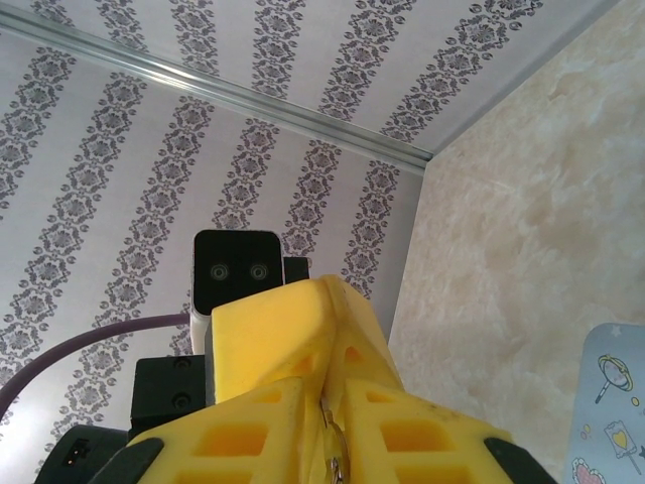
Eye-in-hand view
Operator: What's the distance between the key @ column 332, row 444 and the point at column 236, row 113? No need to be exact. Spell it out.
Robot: Seventy-nine centimetres
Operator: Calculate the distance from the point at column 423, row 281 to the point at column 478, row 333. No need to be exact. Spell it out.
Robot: Twenty centimetres
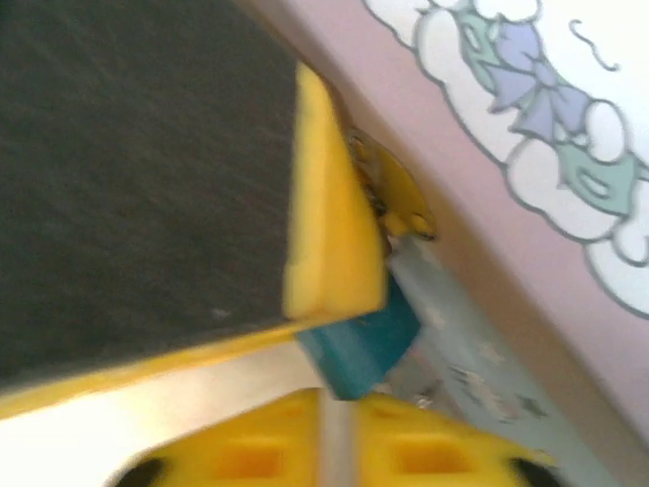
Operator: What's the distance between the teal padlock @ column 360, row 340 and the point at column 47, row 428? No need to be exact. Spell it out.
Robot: Nine centimetres
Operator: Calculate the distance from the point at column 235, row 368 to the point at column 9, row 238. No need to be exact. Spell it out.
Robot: Ten centimetres
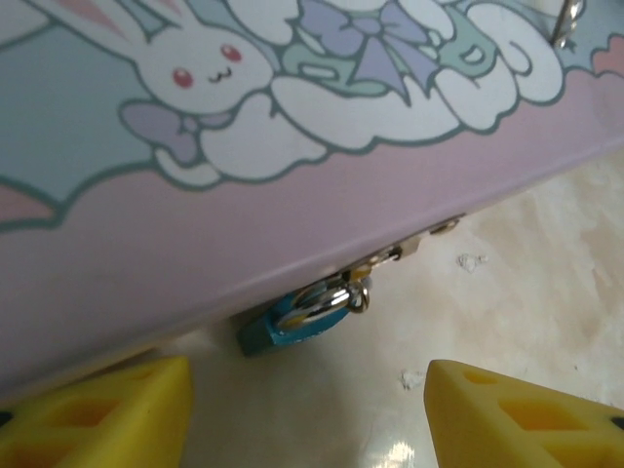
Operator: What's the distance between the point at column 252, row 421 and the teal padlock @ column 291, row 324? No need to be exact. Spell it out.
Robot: Three centimetres
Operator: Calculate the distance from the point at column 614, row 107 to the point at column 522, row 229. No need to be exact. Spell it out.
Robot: Ten centimetres
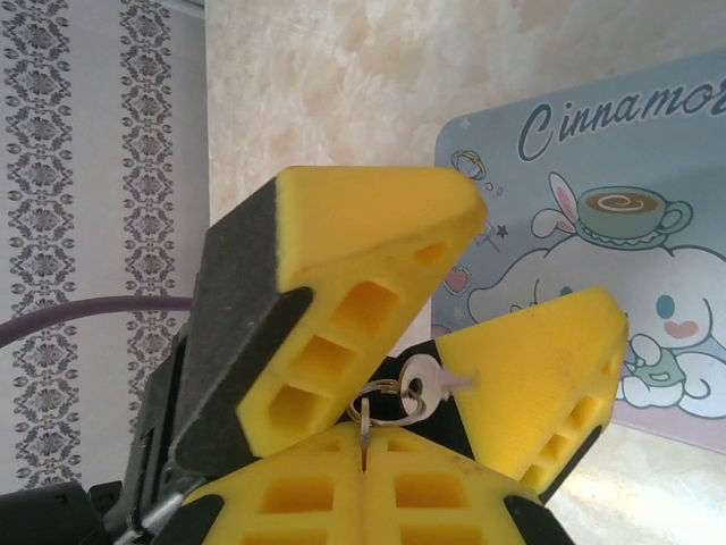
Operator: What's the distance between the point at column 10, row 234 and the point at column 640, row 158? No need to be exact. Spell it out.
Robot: Sixty-eight centimetres
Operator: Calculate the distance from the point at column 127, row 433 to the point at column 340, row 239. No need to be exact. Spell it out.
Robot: Seventy centimetres
